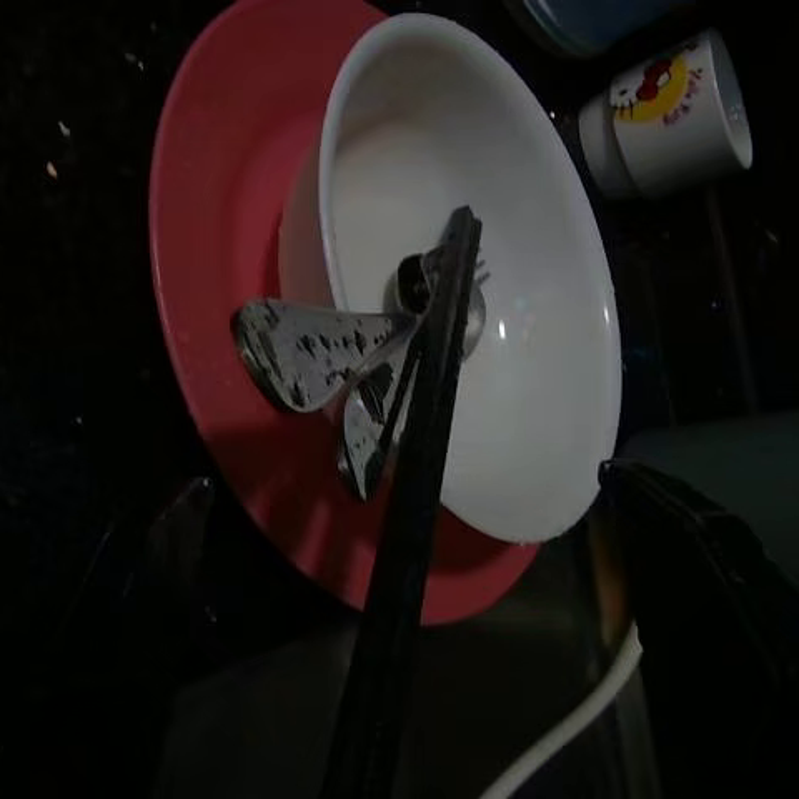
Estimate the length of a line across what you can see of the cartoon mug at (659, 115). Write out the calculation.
Real size ≈ 8.0 cm
Edge pixels: (644, 62), (681, 189)
Apparent size = √((681 − 644)² + (189 − 62)²) = 132 px
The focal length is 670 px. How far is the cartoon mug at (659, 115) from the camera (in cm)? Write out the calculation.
Depth = focal length × real size ÷ apparent size = 670 × 8.0 ÷ 132 = 40.6 cm
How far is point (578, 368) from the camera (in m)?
0.25
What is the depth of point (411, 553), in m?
0.11
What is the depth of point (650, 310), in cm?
46.1
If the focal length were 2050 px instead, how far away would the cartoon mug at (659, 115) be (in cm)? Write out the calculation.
Depth = focal length × real size ÷ apparent size = 2050 × 8.0 ÷ 132 = 124.2 cm
